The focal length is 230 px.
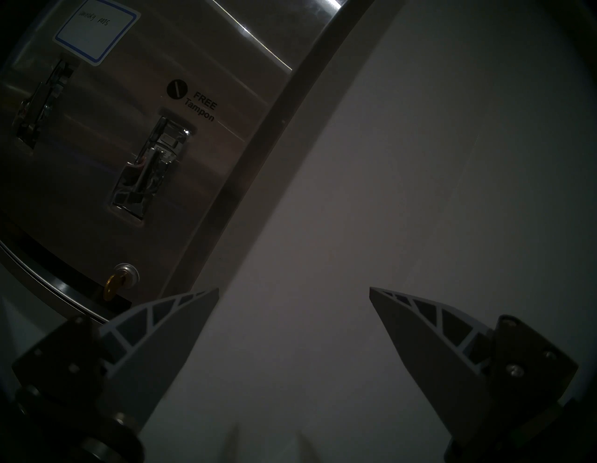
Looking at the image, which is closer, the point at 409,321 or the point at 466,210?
the point at 409,321

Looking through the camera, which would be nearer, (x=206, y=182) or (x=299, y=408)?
(x=206, y=182)

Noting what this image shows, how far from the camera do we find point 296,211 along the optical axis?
0.258 m

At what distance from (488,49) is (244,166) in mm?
492

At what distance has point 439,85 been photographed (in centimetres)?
28.2

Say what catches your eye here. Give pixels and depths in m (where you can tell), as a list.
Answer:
- brass key (111,286)
- round lock (128,271): 0.184 m

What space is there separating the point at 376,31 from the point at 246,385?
0.490m

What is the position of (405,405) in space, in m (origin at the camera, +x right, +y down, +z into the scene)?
(0.162, 0.256, 0.285)

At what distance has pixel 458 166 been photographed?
30.6cm

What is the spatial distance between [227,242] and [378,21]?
0.337 m

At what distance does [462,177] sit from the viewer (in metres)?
0.309

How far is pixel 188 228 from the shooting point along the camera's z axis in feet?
0.624

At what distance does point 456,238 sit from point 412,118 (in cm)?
17.5

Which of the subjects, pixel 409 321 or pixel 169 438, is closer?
pixel 409 321

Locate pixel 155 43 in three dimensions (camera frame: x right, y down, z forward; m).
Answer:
(-0.127, -0.170, 0.169)

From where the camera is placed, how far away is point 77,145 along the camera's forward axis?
161 millimetres

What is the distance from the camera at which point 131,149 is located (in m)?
0.172

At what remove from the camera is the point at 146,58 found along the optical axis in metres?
0.168
